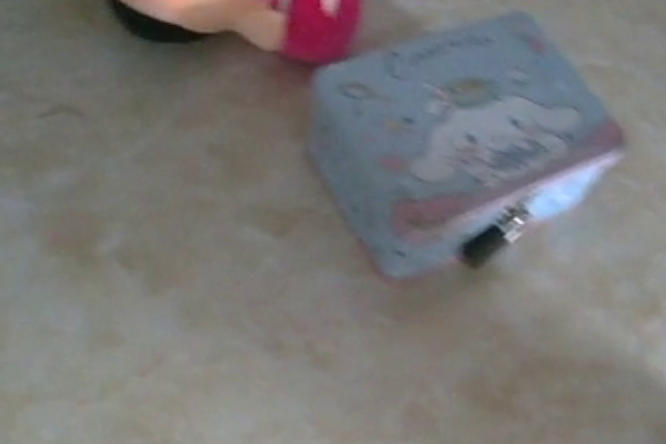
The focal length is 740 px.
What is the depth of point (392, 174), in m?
0.433
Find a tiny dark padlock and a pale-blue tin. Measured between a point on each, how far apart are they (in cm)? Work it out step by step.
Tiny dark padlock: pixel (491, 241), depth ≈ 47.3 cm
Pale-blue tin: pixel (452, 143), depth ≈ 45.2 cm
Gap across the image ≈ 6.5 cm
Depth gap = 47.3 - 45.2 = 2.1 cm
Total distance = sqrt(gap across the image^2 + depth gap^2) = sqrt(6.5^2 + 2.1^2) = 6.8 cm
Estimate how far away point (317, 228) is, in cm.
49.2
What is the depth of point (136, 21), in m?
0.517
